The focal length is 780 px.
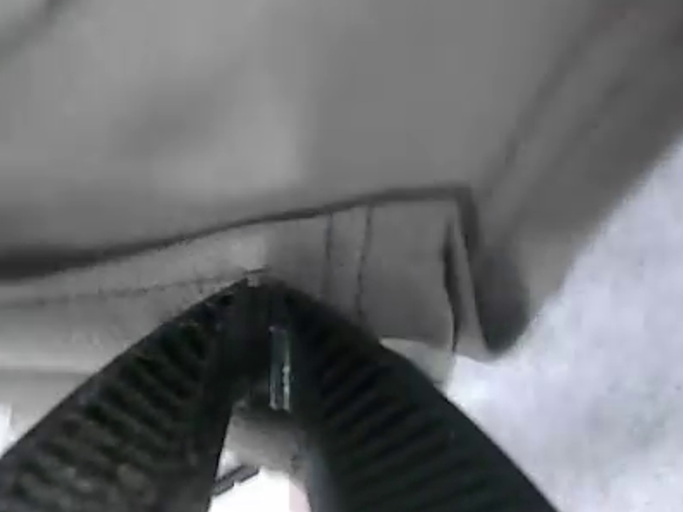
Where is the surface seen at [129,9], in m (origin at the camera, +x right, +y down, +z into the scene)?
(-0.031, -0.036, 0.112)

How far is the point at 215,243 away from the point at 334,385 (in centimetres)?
5.5

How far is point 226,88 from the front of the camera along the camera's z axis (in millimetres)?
124

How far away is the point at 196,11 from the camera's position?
112 mm

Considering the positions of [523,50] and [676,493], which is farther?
[676,493]

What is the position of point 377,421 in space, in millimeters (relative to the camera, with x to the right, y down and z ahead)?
(5, 21, 103)

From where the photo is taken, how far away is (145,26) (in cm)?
11.4

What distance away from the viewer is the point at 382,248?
0.153 metres

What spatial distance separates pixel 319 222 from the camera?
0.490ft

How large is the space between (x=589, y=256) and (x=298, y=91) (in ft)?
0.260

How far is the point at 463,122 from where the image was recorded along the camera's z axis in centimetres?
13.1

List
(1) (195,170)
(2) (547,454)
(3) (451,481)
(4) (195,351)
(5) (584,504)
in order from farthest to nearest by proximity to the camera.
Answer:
1. (5) (584,504)
2. (2) (547,454)
3. (1) (195,170)
4. (4) (195,351)
5. (3) (451,481)

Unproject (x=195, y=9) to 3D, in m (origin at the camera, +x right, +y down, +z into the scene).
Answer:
(-0.021, -0.036, 0.112)

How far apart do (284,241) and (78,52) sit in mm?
53

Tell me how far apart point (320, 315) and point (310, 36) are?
44 mm

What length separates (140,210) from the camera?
0.151 metres

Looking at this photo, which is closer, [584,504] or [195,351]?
[195,351]

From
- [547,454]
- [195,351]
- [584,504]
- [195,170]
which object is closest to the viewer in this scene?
[195,351]

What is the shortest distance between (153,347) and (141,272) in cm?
5.2

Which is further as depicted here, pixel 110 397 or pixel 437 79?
pixel 437 79

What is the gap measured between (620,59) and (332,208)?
0.056 m

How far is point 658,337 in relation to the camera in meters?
0.194

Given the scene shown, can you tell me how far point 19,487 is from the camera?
0.088 metres
